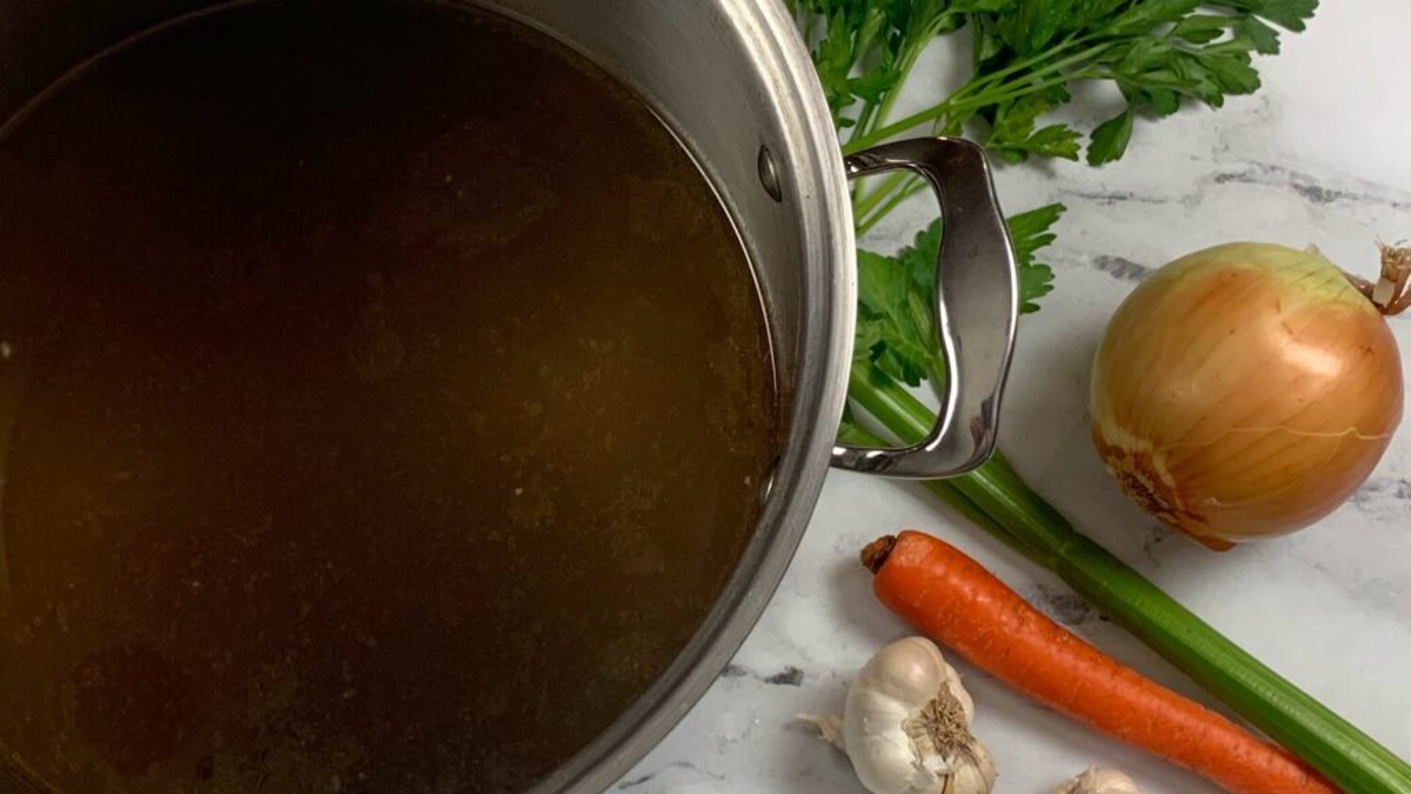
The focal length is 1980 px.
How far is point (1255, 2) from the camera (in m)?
0.58
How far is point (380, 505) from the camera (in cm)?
51.7
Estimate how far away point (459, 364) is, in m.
0.52
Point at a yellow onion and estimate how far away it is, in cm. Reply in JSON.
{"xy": [1249, 390], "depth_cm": 54.2}
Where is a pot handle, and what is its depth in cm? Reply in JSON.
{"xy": [956, 309], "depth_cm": 50.6}
